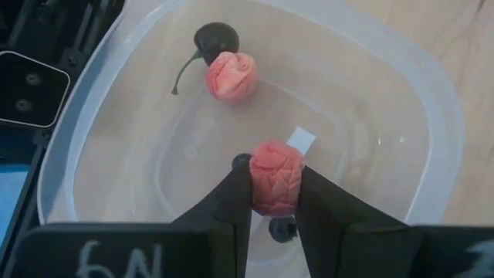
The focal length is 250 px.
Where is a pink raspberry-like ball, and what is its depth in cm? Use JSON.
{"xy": [276, 161], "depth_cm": 9.3}
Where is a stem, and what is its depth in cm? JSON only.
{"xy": [174, 91], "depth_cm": 17.4}
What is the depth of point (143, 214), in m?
0.170
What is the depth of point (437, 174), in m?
0.129
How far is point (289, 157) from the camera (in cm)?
9.3
